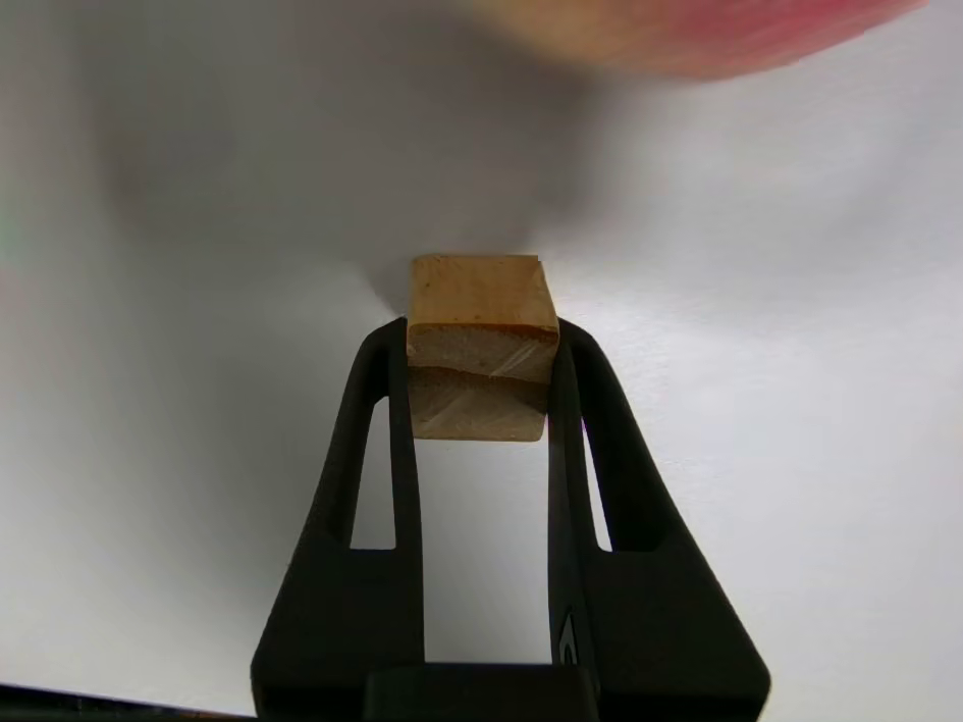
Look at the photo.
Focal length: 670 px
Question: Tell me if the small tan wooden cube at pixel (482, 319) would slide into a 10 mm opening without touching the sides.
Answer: No.

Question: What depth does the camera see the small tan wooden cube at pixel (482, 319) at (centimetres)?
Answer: 11.8 cm.

